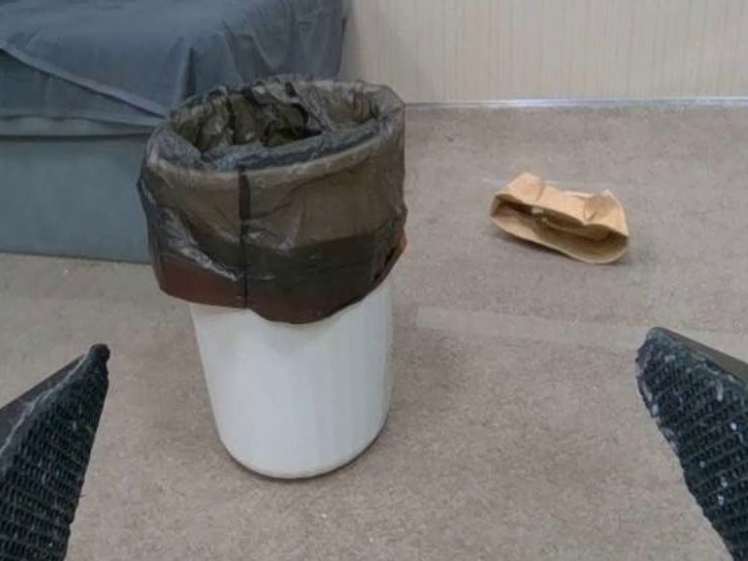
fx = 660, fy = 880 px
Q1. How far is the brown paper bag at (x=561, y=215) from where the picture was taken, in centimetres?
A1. ~96.4 cm.

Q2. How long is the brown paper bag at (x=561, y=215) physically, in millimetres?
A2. ~206 mm.

